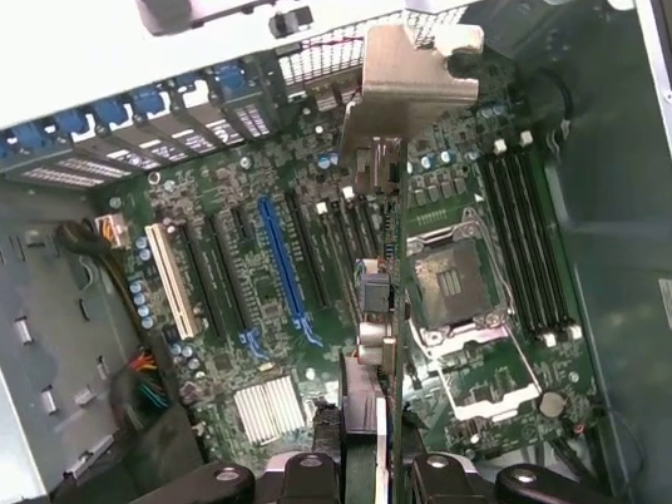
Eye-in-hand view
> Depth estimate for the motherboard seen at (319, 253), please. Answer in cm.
36.7 cm
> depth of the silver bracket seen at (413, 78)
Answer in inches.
4.2 in
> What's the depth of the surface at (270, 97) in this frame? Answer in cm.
28.4 cm
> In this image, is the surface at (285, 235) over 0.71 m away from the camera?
No
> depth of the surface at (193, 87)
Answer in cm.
25.6 cm
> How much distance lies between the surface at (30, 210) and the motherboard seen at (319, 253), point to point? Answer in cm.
18.5 cm
